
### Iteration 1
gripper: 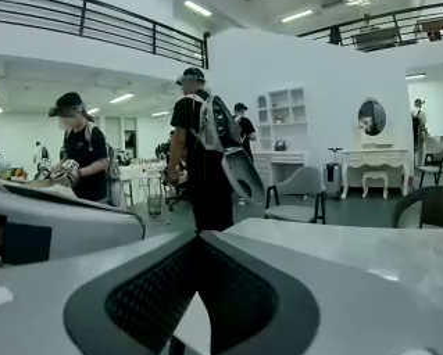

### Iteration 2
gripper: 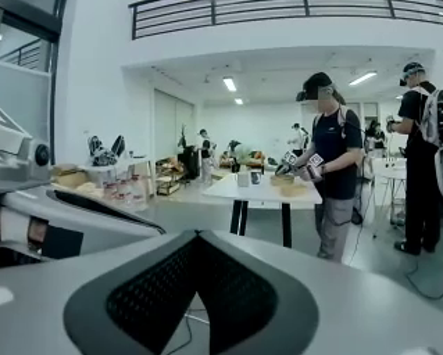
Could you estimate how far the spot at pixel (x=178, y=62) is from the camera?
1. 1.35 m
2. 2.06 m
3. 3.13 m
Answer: 3. 3.13 m
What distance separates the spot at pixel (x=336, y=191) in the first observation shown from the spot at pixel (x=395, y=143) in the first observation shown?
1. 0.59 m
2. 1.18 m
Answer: 2. 1.18 m
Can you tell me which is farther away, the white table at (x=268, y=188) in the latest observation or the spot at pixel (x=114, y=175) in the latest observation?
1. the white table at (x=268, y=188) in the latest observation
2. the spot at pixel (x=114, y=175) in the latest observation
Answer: 2. the spot at pixel (x=114, y=175) in the latest observation
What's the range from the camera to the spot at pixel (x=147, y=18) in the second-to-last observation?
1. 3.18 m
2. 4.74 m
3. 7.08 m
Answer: 1. 3.18 m
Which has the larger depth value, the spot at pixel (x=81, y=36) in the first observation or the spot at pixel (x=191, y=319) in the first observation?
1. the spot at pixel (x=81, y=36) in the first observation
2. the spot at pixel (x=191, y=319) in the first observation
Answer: 1. the spot at pixel (x=81, y=36) in the first observation
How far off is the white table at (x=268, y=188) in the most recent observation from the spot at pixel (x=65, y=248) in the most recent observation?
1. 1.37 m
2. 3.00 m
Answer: 1. 1.37 m
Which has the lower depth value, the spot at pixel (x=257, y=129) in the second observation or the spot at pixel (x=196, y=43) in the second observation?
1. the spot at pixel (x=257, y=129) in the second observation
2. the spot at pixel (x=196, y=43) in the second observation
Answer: 2. the spot at pixel (x=196, y=43) in the second observation
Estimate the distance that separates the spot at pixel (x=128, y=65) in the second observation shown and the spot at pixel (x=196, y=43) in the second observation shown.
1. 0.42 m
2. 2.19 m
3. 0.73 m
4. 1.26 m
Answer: 4. 1.26 m
